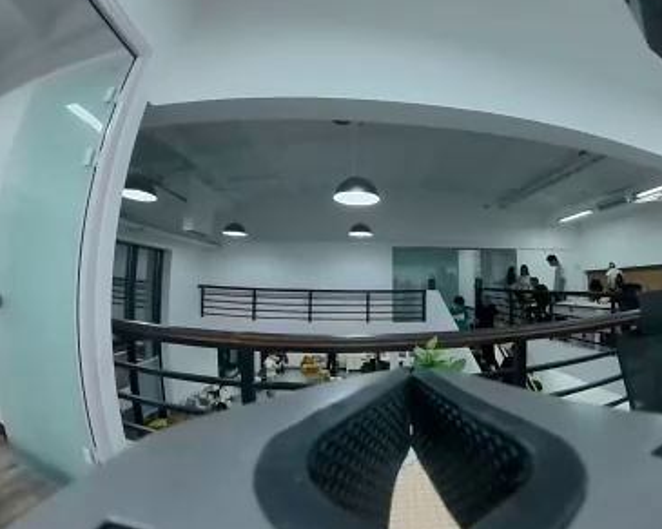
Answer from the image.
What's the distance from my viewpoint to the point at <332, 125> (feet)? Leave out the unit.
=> 12.4
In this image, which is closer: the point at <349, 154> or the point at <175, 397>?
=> point at <349, 154>
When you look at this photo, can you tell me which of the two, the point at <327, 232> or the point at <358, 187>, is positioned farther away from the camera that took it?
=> point at <327, 232>
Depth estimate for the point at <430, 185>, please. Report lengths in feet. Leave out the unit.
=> 18.2
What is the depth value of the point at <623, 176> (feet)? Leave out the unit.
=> 11.3
